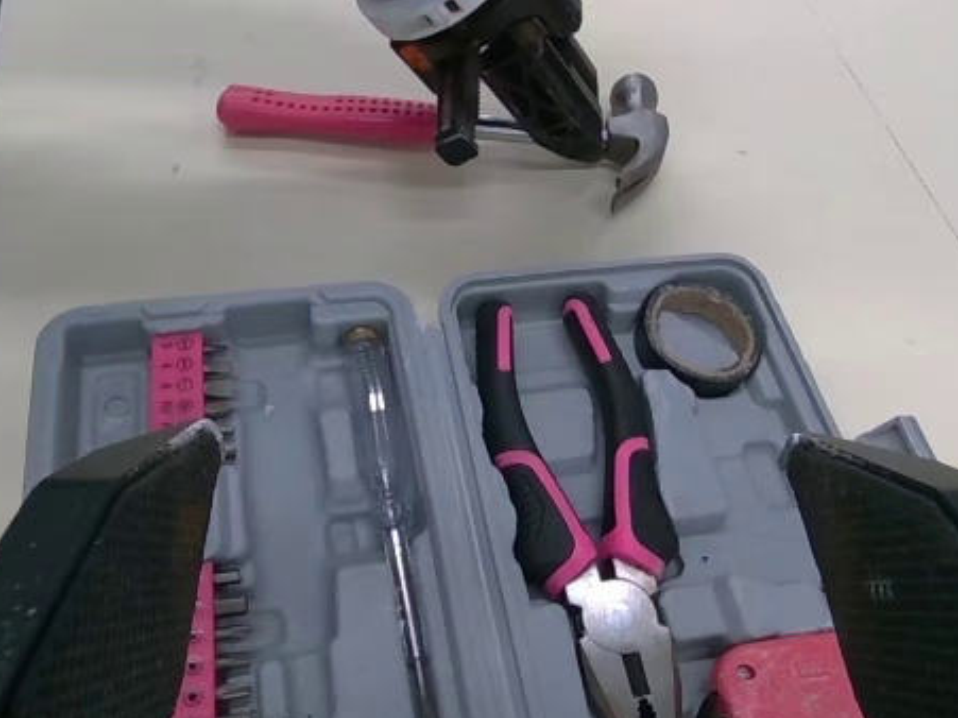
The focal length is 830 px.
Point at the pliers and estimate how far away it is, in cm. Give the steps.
Position in the image: (606, 580)
Edge pixels: (516, 558), (669, 520)
Apparent span = √((669 − 516)² + (558 − 520)²) = 158 px
Real span ≈ 4.7 cm
Distance from the camera = focal length × real span ÷ apparent span = 830 × 4.7 ÷ 158 = 24.7 cm
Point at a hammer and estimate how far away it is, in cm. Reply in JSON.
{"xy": [247, 111], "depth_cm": 33.1}
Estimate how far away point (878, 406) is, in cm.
29.2
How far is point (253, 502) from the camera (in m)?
0.246
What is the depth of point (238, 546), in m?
0.234
